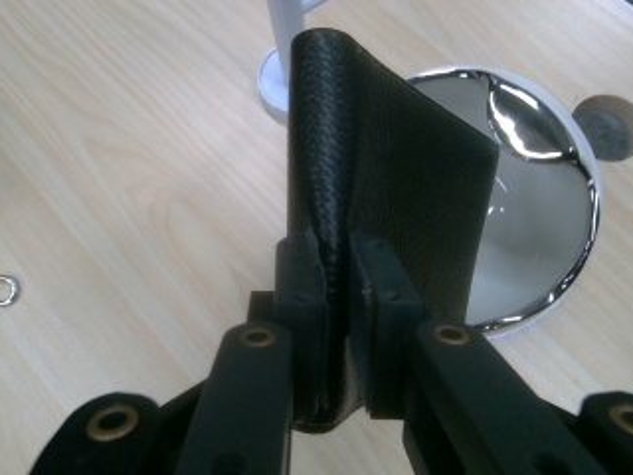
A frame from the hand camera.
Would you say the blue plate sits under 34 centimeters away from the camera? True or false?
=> no blue plate in this image
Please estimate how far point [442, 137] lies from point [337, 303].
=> 10.0 centimeters
